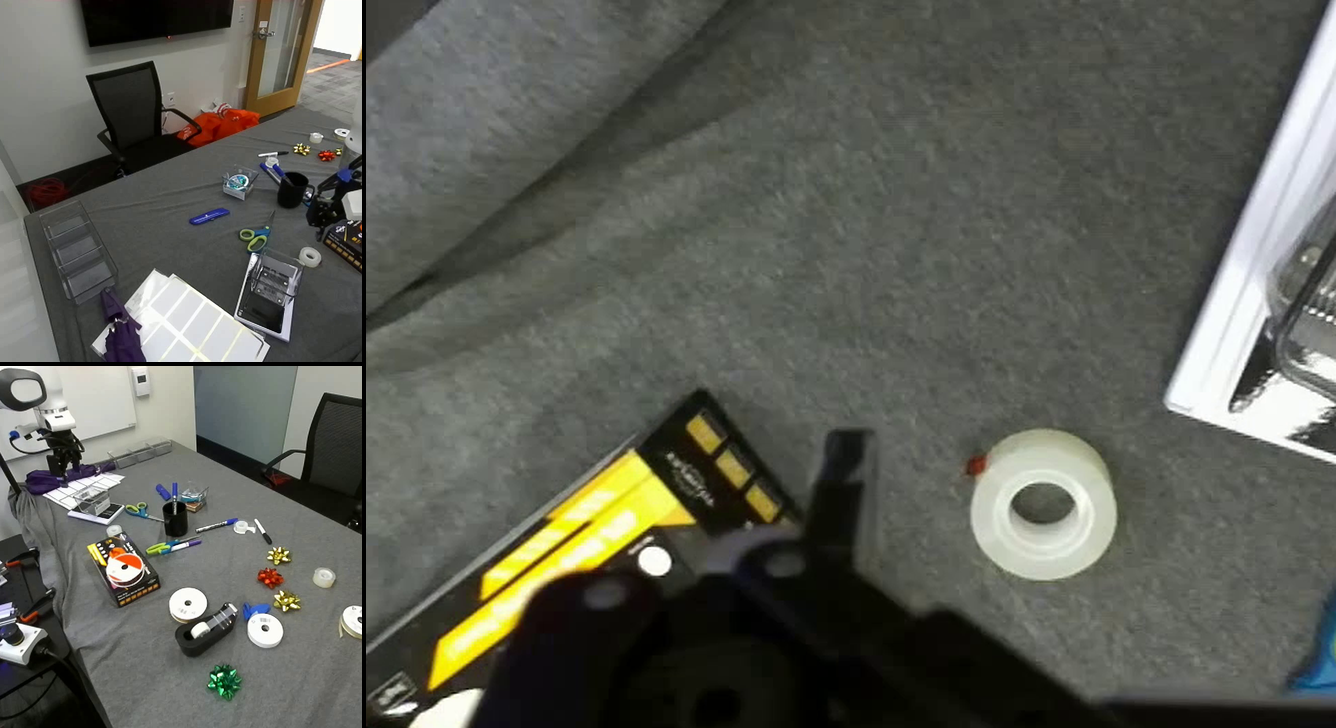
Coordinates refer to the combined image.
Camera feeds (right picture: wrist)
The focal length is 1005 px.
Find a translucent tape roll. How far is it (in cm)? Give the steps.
Location: (1041, 556)
Opposite edges: (1044, 428), (1044, 582)
Apparent span = 582 - 428 = 154 px
Physical span ~ 5.9 cm
Distance from the camera = focal length * physical span / apparent span = 1005 * 5.9 / 154 = 38.5 cm
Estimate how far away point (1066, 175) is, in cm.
35.3
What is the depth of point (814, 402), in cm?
39.0
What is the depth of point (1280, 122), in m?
0.340
